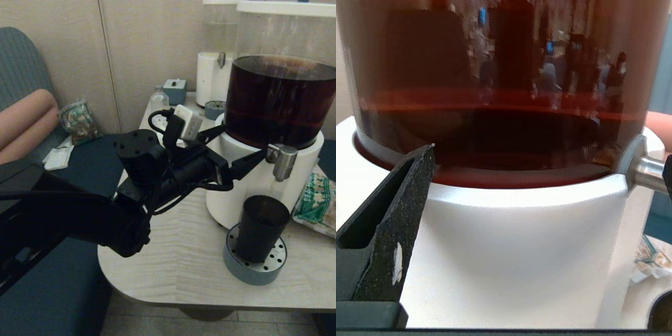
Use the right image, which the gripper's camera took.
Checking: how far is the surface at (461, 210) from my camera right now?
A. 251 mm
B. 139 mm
B.
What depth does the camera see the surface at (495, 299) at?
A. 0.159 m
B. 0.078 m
A.
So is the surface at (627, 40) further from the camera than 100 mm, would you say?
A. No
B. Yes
B.
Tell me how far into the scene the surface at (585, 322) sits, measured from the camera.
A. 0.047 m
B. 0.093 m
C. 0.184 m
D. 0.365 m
C.
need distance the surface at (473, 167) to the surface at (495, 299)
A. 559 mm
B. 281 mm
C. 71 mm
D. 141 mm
C.
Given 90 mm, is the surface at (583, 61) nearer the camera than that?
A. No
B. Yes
A.
